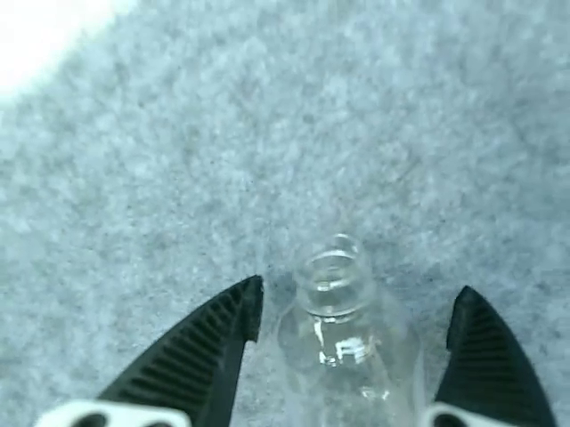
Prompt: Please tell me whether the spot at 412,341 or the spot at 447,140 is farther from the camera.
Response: the spot at 412,341

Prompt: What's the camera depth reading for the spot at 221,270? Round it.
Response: 0.13 meters

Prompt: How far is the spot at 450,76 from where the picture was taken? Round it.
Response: 0.10 meters

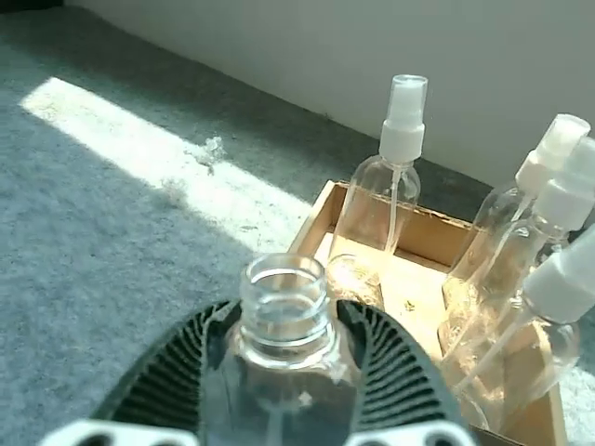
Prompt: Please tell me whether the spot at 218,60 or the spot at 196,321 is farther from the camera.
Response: the spot at 218,60

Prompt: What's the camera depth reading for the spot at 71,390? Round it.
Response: 0.20 meters

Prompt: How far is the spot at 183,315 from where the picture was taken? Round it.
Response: 0.25 meters

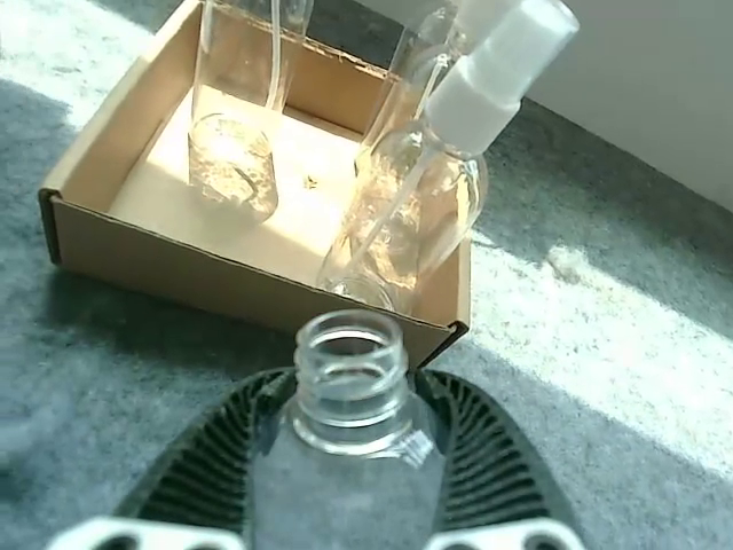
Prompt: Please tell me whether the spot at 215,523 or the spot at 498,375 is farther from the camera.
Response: the spot at 498,375

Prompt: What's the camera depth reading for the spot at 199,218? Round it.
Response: 0.23 meters

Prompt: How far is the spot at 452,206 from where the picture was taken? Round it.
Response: 0.17 meters

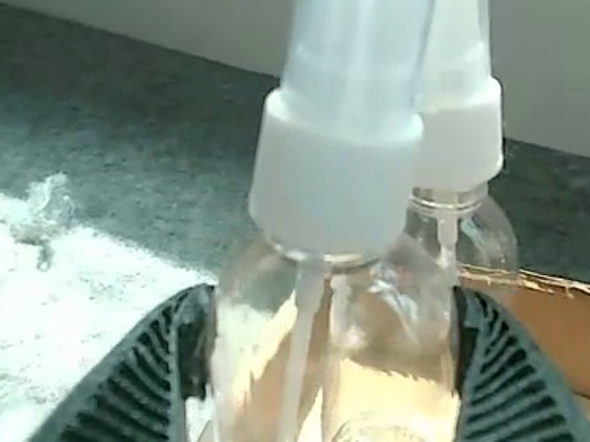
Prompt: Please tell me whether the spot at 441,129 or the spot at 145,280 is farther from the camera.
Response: the spot at 145,280

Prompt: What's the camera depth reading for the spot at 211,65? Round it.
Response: 0.43 meters

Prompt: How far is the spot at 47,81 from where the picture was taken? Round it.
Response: 0.41 meters

